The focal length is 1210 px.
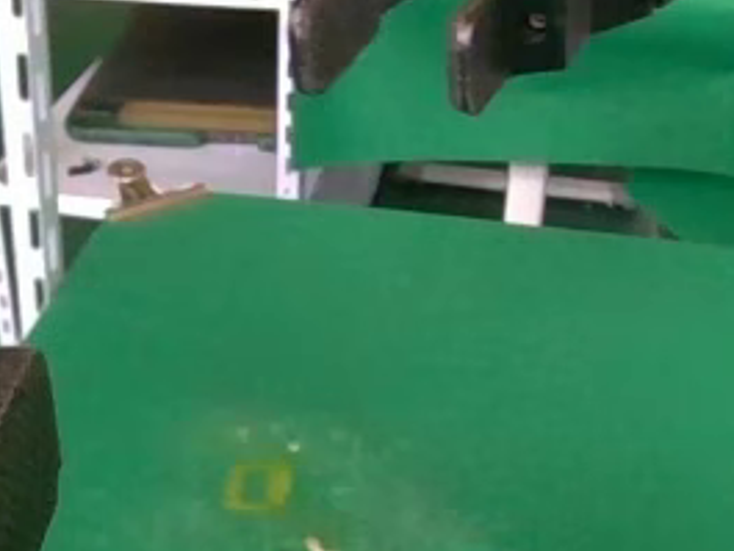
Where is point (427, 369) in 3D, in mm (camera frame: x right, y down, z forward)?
(38, 59, 752)

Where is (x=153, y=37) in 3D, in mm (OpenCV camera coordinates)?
(-488, -543, 2761)

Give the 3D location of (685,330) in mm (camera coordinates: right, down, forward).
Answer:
(213, 38, 809)

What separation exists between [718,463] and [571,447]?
84 millimetres

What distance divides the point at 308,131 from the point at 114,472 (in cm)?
106.3

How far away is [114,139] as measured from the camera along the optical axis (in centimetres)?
238.5

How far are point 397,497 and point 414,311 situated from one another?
0.186 m

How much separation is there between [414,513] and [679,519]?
143 mm

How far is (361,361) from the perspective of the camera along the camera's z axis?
2.477 ft

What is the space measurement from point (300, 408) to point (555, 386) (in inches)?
6.27

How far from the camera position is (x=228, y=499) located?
25.02 inches

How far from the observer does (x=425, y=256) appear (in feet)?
2.878

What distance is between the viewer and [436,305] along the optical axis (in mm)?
817

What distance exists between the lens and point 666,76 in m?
1.684

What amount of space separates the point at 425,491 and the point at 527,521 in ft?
0.187

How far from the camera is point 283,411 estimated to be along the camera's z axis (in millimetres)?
705

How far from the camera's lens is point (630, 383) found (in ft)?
2.461

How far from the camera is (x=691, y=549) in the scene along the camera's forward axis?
2.054 ft
